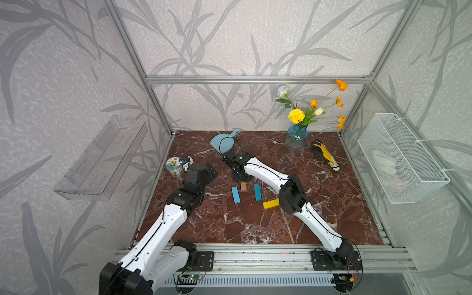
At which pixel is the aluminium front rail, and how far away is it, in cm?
(262, 259), 76.7 cm
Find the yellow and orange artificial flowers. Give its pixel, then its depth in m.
(297, 115), 0.890 m
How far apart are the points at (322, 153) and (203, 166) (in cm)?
74.2
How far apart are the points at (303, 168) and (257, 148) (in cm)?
30.7
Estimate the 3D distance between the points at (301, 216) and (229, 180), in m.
0.462
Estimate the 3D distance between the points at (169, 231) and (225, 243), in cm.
39.7
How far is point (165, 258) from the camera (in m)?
0.565
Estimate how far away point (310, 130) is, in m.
1.271
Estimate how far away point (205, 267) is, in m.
0.733
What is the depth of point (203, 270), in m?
0.726
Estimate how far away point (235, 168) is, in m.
0.747
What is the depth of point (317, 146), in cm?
111.0
